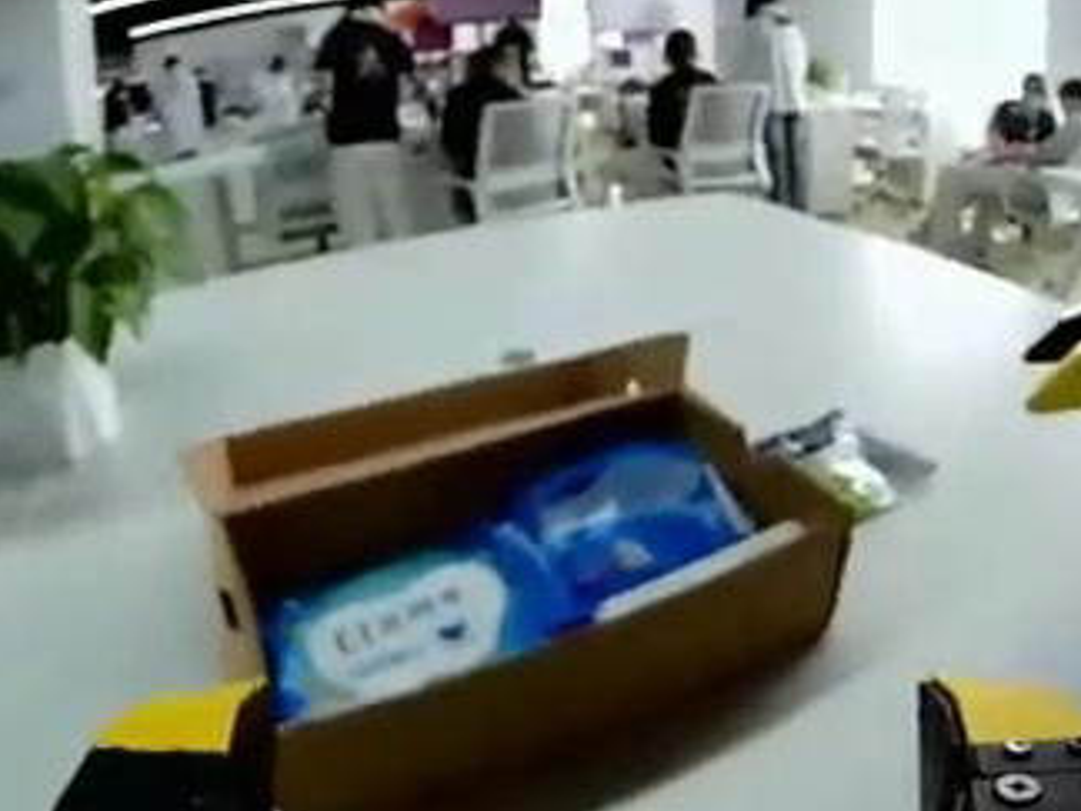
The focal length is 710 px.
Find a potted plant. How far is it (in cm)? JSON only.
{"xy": [48, 292], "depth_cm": 46.0}
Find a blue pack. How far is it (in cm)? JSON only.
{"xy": [648, 508], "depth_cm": 38.6}
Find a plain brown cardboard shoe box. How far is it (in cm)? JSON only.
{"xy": [321, 498], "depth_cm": 35.4}
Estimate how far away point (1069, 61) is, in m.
3.75
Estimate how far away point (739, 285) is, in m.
0.90
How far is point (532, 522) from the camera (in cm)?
38.2
